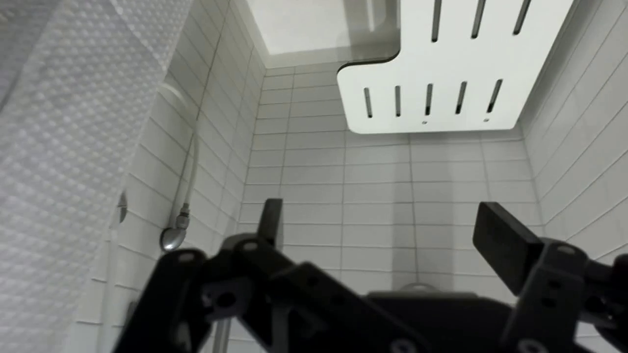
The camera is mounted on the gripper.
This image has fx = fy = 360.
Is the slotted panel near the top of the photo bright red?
No, it is white.

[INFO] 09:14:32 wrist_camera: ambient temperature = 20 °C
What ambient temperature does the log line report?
The log line reports an ambient temperature of 20 °C.

Along the viewing direction, how far away is the curtain near column 73, row 171? Give it in inches. Just the number.
10.6

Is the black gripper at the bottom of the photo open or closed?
The gripper is open.

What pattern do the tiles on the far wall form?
A grid of rectangular tiles.

Could you figure out which of the point at column 196, row 27 and the point at column 124, row 36 is farther away?
point at column 196, row 27

I want to know how far the point at column 451, row 150 is from the camera. Give it in inches. Just the number.
47.5

